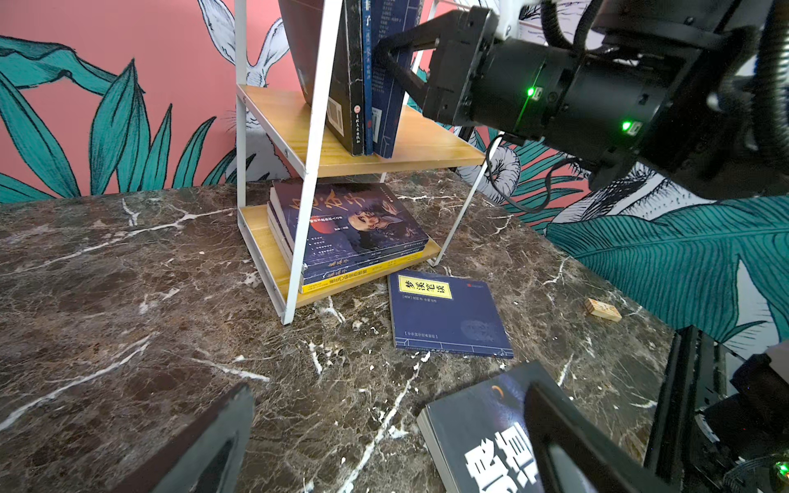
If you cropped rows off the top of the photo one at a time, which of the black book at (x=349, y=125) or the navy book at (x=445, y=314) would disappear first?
the black book
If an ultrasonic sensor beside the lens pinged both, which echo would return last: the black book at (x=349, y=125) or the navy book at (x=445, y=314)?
the navy book
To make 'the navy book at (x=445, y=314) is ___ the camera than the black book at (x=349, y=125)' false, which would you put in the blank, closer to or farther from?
closer to
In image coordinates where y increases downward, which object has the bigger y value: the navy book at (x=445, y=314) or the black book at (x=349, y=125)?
the navy book
